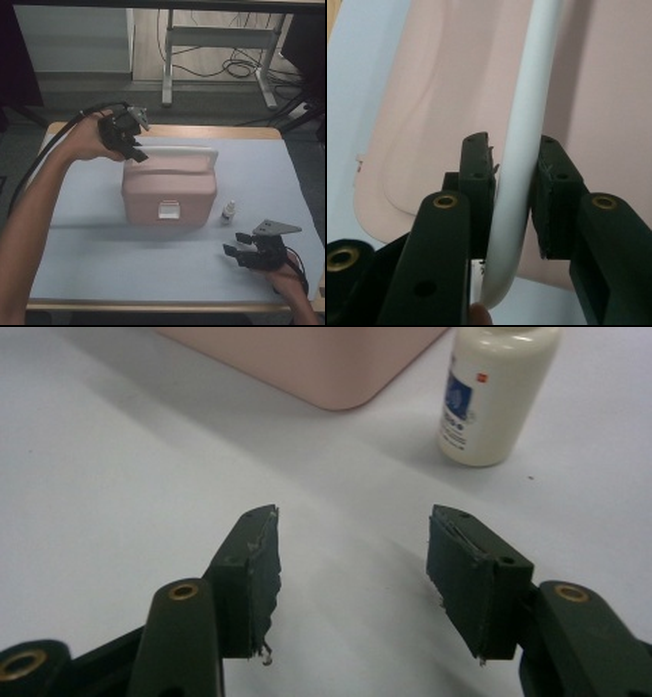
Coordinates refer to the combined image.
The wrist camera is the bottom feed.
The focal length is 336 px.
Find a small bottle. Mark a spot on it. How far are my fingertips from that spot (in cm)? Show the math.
Where the fingertips would meet: pixel (351, 531), depth ≈ 11.2 cm
Small bottle: pixel (492, 392), depth ≈ 11.0 cm
Forward = object depth − fingertip depth = 11.0 − 11.2 = -0.2 cm
Right of the fingertips ≈ 4.6 cm
Down from the fingertips ≈ -4.6 cm
Straight-line distance = √(forward² + right² + down²) = √((-0.2)² + 4.6² + (-4.6)²) = 6.5 cm
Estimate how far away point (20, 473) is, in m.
0.184
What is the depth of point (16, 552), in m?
0.152
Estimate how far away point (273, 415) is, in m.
0.176
